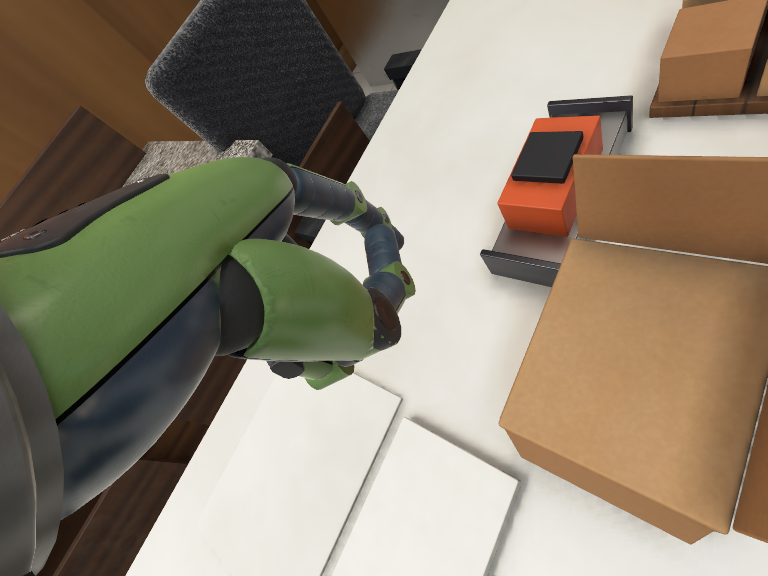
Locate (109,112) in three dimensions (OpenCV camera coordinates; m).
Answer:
(-1.219, -0.779, 1.705)

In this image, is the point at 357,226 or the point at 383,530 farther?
the point at 383,530

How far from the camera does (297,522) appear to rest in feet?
1.757

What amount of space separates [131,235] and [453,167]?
2.245ft

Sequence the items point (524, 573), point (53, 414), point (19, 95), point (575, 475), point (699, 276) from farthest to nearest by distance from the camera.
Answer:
point (19, 95), point (524, 573), point (575, 475), point (699, 276), point (53, 414)

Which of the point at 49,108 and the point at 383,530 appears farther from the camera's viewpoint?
the point at 49,108

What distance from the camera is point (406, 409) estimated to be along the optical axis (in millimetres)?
536

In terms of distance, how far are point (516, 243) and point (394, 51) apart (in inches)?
76.92

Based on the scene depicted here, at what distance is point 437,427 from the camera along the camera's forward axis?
0.503 metres

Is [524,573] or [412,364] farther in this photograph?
[412,364]

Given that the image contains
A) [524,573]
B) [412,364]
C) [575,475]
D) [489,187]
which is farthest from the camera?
[489,187]

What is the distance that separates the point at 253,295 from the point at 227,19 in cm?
105.7

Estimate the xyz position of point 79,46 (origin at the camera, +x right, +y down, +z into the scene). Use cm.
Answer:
(-125.4, -99.5, 158.1)

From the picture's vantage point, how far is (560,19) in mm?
723

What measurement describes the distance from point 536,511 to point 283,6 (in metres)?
1.173

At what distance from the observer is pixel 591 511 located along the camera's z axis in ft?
1.274

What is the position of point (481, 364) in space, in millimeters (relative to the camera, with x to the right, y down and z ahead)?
(130, 102, 510)

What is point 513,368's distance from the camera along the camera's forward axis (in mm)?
488

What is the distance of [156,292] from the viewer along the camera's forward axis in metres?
0.061

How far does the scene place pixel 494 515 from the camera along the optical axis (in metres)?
0.413

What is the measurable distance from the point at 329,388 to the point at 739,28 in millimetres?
692

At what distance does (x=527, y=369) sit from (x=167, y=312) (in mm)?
343

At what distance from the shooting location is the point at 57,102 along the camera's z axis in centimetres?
157.0
